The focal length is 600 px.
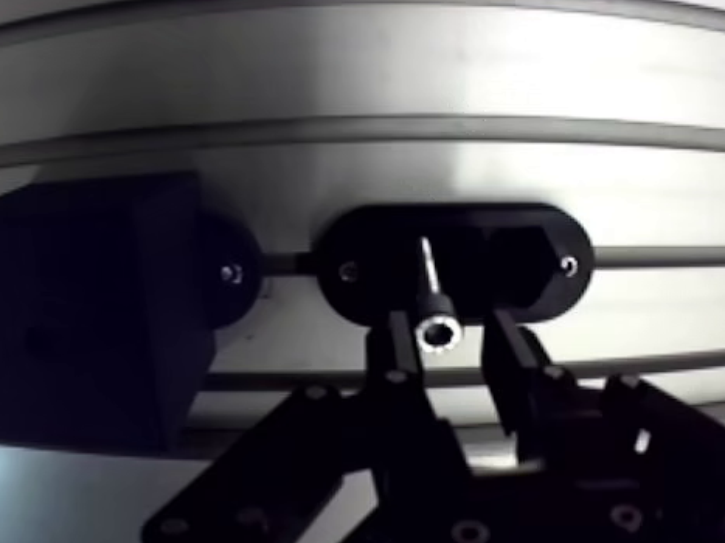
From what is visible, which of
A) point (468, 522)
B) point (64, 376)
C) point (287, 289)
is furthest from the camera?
point (287, 289)

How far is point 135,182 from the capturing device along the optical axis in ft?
0.632

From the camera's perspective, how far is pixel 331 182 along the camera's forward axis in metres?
0.214

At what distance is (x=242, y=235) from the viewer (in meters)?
0.213

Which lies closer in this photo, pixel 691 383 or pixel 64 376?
pixel 64 376

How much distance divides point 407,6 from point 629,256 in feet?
0.436

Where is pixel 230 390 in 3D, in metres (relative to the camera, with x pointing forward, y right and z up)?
(0.243, -0.055, -0.050)

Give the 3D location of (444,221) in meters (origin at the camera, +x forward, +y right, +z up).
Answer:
(0.209, 0.029, 0.018)

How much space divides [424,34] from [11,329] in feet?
0.550

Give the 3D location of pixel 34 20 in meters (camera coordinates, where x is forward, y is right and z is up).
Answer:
(0.195, -0.129, 0.100)

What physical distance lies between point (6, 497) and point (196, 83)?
0.225 meters

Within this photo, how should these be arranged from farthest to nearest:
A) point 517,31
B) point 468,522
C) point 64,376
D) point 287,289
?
point 287,289 > point 517,31 > point 64,376 > point 468,522

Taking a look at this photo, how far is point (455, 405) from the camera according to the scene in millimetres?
244

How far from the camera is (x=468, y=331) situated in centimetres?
23.2

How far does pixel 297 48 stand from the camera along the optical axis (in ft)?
0.652

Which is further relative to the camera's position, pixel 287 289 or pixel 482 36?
pixel 287 289

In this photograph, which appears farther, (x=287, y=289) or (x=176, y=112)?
(x=287, y=289)

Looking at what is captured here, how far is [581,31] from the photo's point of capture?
0.646 feet

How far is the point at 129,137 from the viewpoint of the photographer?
0.691 ft

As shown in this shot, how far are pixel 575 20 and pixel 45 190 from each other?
0.203 metres

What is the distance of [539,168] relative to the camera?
0.213m

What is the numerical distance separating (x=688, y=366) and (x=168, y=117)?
9.76 inches

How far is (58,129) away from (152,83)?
0.043 metres
